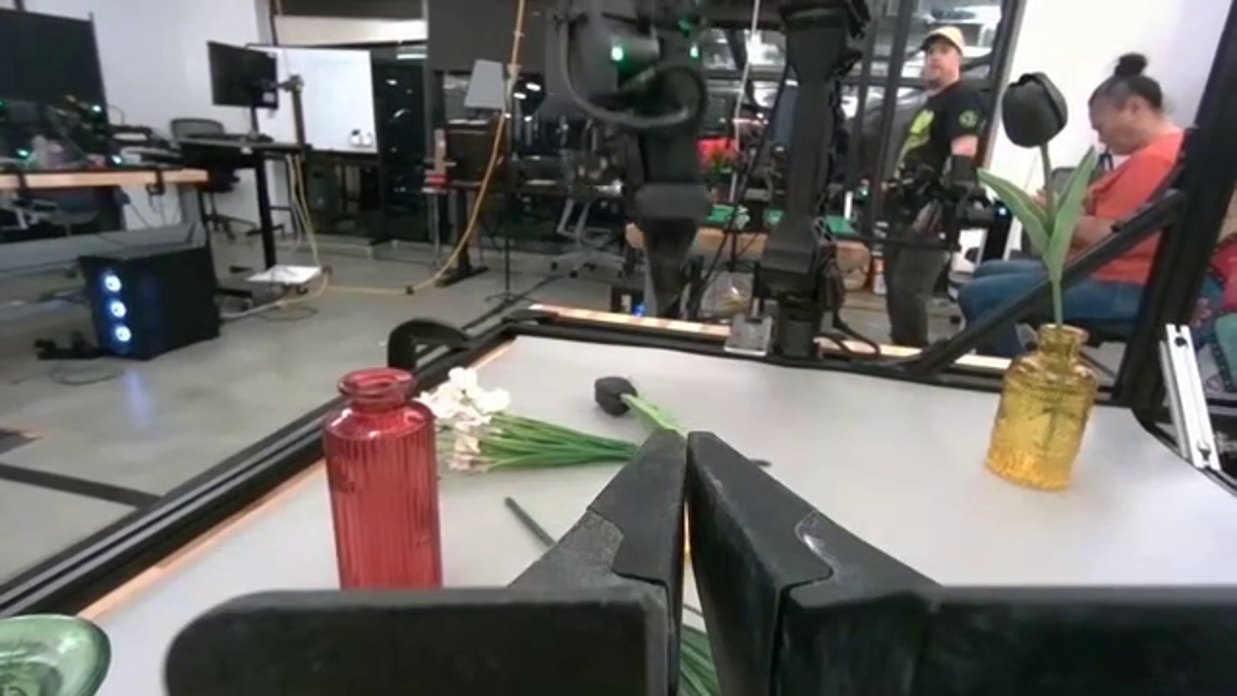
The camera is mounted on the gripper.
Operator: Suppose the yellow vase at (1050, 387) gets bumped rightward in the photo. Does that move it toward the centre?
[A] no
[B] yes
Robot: A
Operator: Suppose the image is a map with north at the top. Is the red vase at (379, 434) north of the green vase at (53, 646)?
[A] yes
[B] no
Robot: A
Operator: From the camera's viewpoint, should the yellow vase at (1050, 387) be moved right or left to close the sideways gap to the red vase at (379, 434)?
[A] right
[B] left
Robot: B
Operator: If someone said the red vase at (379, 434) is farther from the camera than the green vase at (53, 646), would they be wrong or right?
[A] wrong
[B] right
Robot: B
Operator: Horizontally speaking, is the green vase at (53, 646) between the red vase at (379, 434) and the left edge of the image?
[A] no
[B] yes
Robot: B
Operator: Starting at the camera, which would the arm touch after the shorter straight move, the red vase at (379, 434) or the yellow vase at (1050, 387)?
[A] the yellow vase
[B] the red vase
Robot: B
